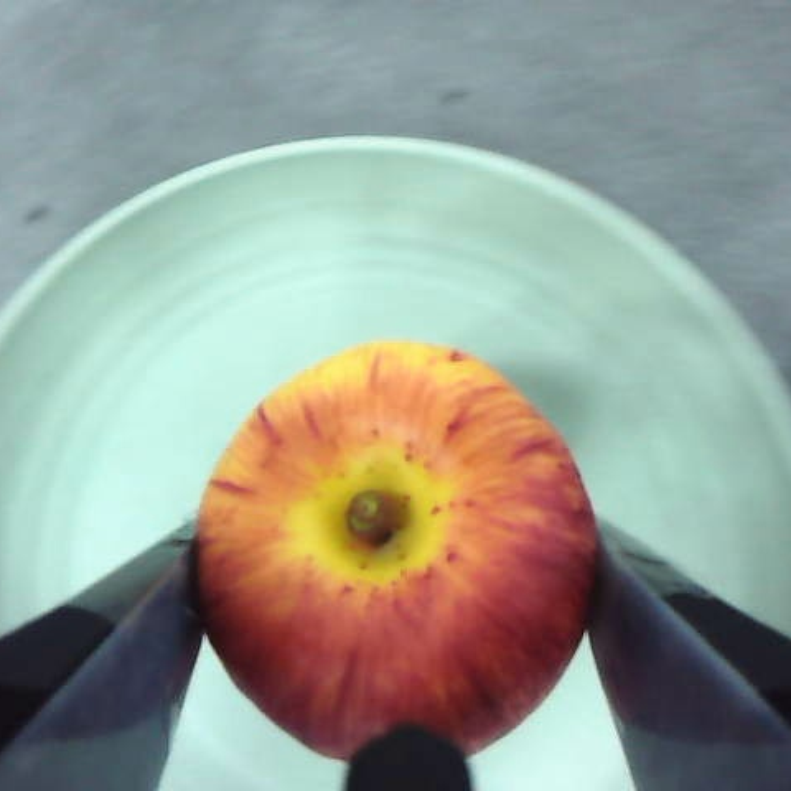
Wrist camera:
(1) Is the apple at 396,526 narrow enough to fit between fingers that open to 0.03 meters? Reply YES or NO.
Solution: NO
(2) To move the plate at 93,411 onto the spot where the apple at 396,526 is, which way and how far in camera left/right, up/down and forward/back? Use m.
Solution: right by 0.080 meters / down by 0.015 meters / back by 0.085 meters
